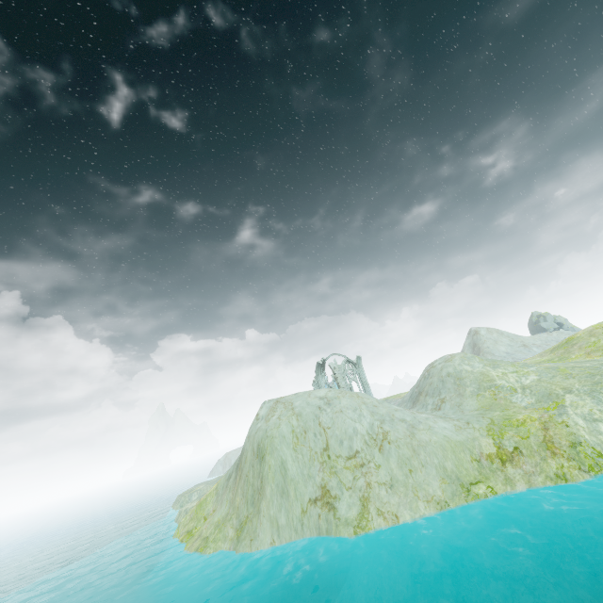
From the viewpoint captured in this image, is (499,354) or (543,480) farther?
(499,354)

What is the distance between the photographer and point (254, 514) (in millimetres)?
20312

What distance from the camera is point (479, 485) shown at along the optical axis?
16.8 metres

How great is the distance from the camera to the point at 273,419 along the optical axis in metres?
24.0

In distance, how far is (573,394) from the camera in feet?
62.1

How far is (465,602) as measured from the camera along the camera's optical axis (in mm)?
12141

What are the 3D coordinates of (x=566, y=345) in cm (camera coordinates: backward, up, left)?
(-3183, -463, -2800)

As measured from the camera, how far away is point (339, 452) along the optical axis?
68.0 feet

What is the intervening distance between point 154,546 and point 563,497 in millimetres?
39640

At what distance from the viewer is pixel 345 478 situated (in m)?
19.3

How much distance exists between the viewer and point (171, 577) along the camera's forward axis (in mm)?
20828

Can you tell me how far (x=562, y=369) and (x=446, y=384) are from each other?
8015 mm

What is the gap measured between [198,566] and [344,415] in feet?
44.7

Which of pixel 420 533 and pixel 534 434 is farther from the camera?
pixel 534 434

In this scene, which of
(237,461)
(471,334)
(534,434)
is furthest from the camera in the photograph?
(471,334)

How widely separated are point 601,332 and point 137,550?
57.3 metres

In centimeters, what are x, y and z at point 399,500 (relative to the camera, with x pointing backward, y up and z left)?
(-1733, -1145, -566)

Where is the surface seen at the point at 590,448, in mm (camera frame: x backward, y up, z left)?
(-15750, -7703, -15086)

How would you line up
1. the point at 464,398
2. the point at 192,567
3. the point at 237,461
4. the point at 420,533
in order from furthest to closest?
the point at 237,461
the point at 464,398
the point at 192,567
the point at 420,533

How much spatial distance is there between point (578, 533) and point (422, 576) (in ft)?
23.3

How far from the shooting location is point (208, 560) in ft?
65.8

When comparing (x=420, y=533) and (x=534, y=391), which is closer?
(x=420, y=533)

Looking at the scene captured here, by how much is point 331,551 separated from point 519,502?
33.7ft
